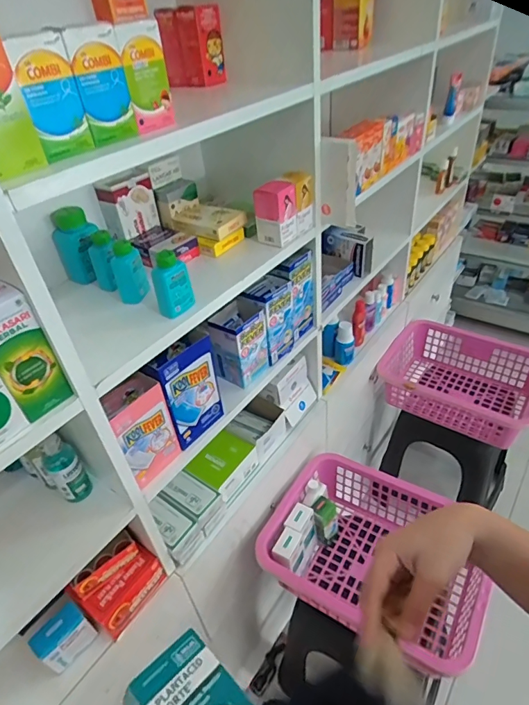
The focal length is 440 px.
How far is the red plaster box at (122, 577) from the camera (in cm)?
69.9
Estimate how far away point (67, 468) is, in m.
0.581
